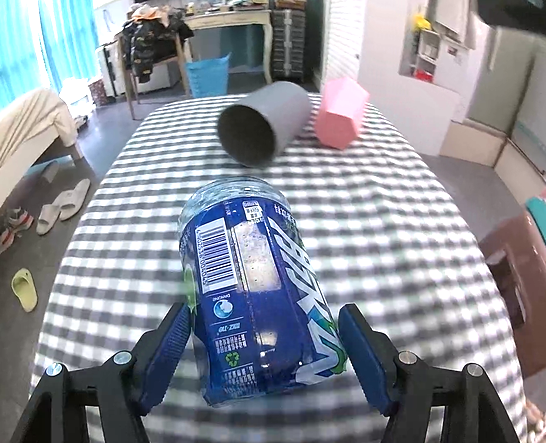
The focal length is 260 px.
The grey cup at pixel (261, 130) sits 0.28 meters from the camera.
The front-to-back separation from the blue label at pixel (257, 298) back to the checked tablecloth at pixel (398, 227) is 0.11 meters.
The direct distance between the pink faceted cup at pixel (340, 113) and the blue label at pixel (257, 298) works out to 0.23 meters.
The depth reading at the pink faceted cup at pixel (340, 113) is 0.25 meters.
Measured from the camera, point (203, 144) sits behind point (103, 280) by 0.13 meters.
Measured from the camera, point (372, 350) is 0.07 meters away.
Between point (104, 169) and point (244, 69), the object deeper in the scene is point (244, 69).
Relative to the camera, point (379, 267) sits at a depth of 0.17 meters.
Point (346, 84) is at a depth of 0.28 meters.
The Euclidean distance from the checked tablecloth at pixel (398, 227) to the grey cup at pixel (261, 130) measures 0.18 meters.
